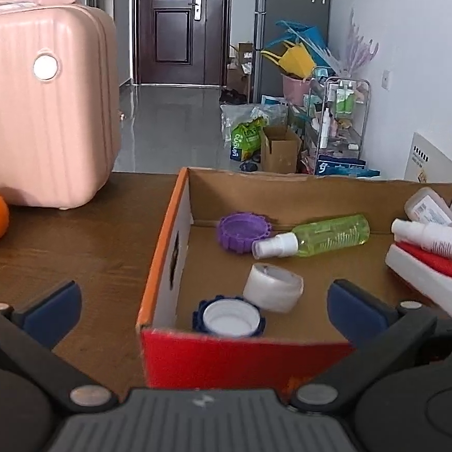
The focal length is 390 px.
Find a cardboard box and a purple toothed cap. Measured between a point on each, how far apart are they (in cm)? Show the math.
Cardboard box: at (191, 269), depth ≈ 36.3 cm
Purple toothed cap: at (237, 231), depth ≈ 38.6 cm
Gap in the image plane ≈ 5.6 cm
Depth gap = 38.6 − 36.3 = 2.3 cm
Straight-line distance = √(gap in the image plane² + depth gap²) = √(5.6² + 2.3²) = 6.1 cm
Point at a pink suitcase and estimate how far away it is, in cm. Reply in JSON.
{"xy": [25, 68], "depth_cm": 35.6}
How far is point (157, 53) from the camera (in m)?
4.513
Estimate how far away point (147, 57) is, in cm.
454.6
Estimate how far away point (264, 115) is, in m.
2.663
